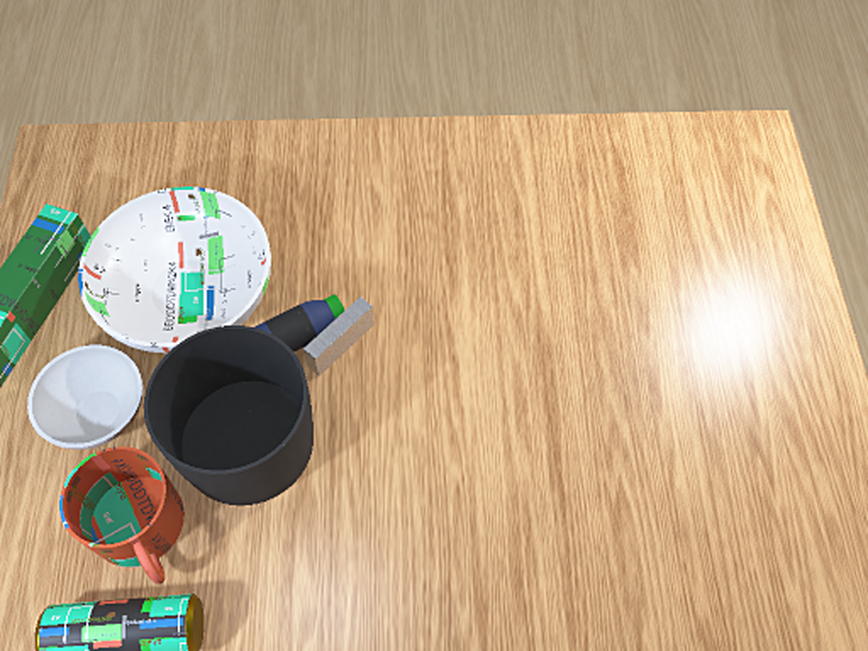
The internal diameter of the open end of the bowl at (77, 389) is 4.0 inches.
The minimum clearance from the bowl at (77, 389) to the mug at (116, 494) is 1.0 inches.
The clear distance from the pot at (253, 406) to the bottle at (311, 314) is 0.5 inches.
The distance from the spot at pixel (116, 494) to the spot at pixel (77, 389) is 4.9 inches.
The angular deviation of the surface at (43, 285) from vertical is 0 deg.
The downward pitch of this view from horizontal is 61 deg.
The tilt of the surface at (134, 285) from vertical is 67 deg.
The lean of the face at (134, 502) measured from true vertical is 90 deg.
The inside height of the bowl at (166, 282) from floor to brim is 2.2 inches.
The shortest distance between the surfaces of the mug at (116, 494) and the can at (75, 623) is 0.4 inches.
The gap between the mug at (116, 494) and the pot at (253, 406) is 0.3 inches.
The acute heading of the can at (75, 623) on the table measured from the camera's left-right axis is 5 deg.
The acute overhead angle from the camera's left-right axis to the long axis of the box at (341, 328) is 48 deg.
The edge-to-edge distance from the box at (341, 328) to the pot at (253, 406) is 1.1 inches.
